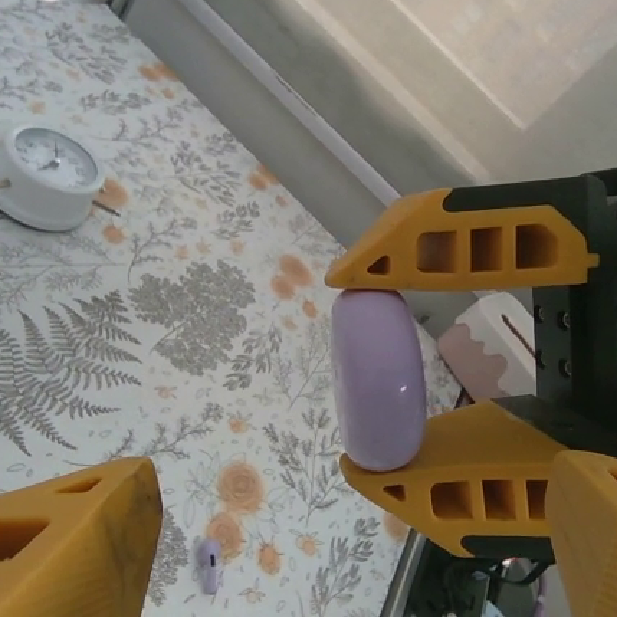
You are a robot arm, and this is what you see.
<question>Which is the wider of the two in real life, the small white round clock located at (x=39, y=174) or the smooth lilac charging case located at (x=378, y=368)?</question>
<answer>small white round clock</answer>
<question>Should the smooth lilac charging case located at (x=378, y=368) go down or up in the frame in order to reach the small white round clock located at (x=39, y=174)?</question>
<answer>up</answer>
<question>Given that the smooth lilac charging case located at (x=378, y=368) won't move, must the small white round clock located at (x=39, y=174) go left or right to reach it?</question>
<answer>right</answer>
